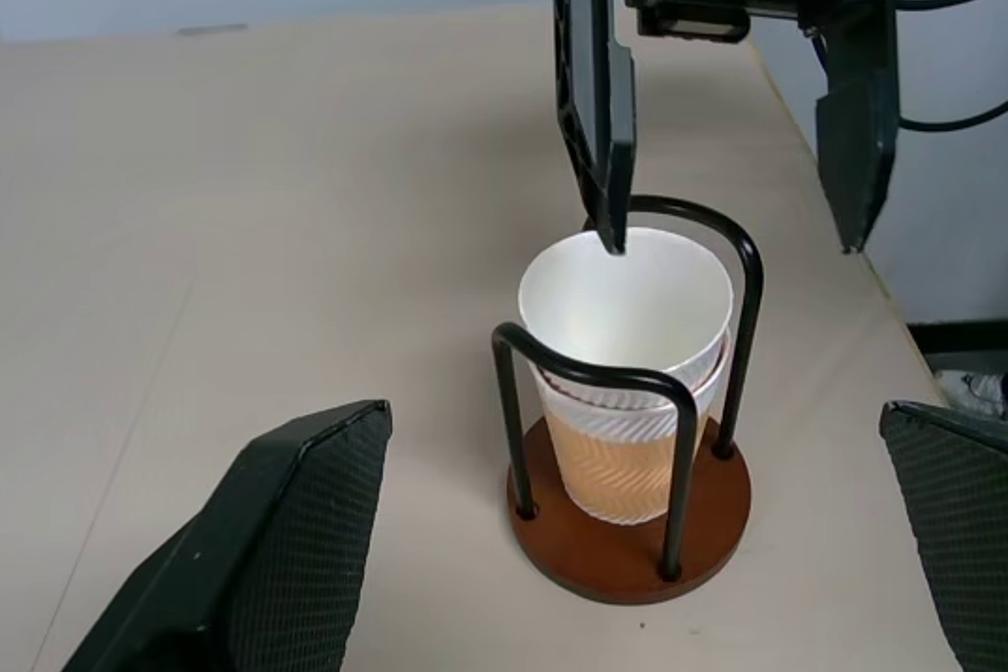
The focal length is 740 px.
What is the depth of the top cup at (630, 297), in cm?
25.3
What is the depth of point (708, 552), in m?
0.284
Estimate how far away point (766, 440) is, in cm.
33.2
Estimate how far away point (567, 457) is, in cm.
26.9
